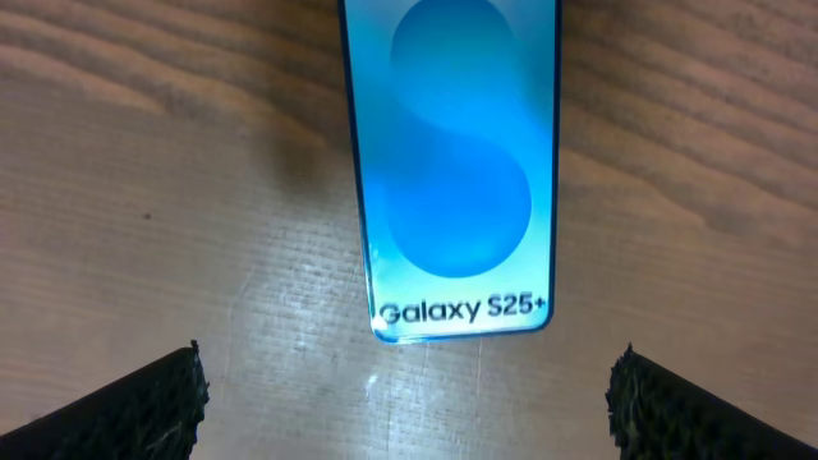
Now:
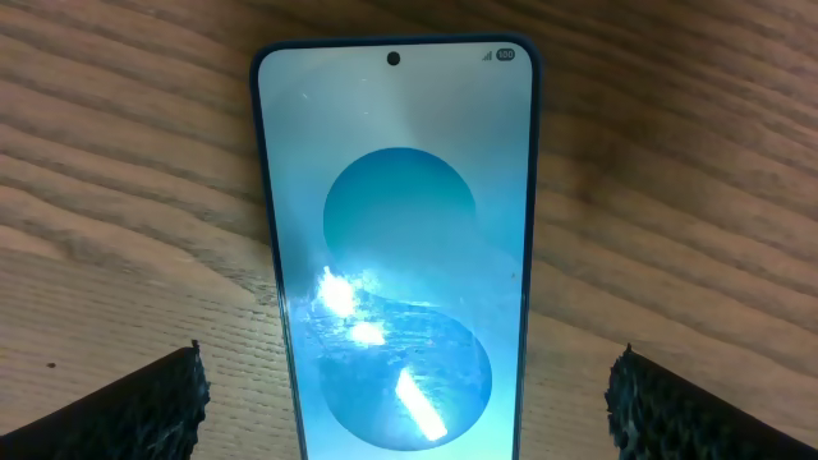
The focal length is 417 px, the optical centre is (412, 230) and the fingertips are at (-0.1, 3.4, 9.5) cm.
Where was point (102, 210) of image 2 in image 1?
[199, 64]
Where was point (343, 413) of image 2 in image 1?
[406, 243]
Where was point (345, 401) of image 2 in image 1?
[407, 230]
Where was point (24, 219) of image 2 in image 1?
[131, 75]
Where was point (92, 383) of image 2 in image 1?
[182, 233]
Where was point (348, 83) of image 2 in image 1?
out of view
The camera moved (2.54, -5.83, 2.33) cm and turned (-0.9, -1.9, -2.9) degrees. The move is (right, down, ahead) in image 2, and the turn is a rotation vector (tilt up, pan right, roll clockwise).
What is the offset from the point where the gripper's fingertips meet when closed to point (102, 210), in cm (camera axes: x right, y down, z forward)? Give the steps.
Same point in image 1: (199, 64)
Lens distortion: small
With the camera's turn undone = (199, 64) rotated by (0.9, 1.9, 2.9) degrees = (224, 49)
Disparity in y = 49 − 210 = -161 px
Pixels from centre = 49 − 230 = -181 px
Depth = (focal length × move down − pixels from centre × move ahead) ÷ disparity = (417 × (-5.83) − (-181) × 2.33) ÷ (-161) = (-2431.11 − (-421.73)) ÷ (-161) = -2009.38 ÷ (-161) = 12.5 cm
Right of the camera = (x − centre x) × depth ÷ focal length = (102 − 412) × 12.5 ÷ 417 = -9.3 cm
Down from the camera = (y − centre y) × depth ÷ focal length = (210 − 230) × 12.5 ÷ 417 = -0.6 cm
From the fingertips = (right, down, depth) − fingertips = (-9.3, -0.6, 12.5) − (-0.1, 3.4, 9.5) = (-9.2, -4.0, 3.0) cm
Between the fingers? no
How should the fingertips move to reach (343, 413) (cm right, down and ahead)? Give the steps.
Same point in image 1: (406, 243)
Lens distortion: small
With the camera's turn undone = (406, 243) rotated by (0.9, 1.9, 2.9) degrees = (419, 236)
Disparity in y = 236 − 413 = -177 px
Pixels from centre = 236 − 230 = 6 px
Depth = (focal length × move down − pixels from centre × move ahead) ÷ disparity = (417 × (-5.83) − 6 × 2.33) ÷ (-177) = (-2431.11 − 13.98) ÷ (-177) = -2445.09 ÷ (-177) = 13.8 cm
Right of the camera = (x − centre x) × depth ÷ focal length = (343 − 412) × 13.8 ÷ 417 = -2.3 cm
Down from the camera = (y − centre y) × depth ÷ focal length = (413 − 230) × 13.8 ÷ 417 = 6.1 cm
From the fingertips = (right, down, depth) − fingertips = (-2.3, 6.1, 13.8) − (-0.1, 3.4, 9.5) = (-2.2, 2.7, 4.3) cm
Between the fingers? no
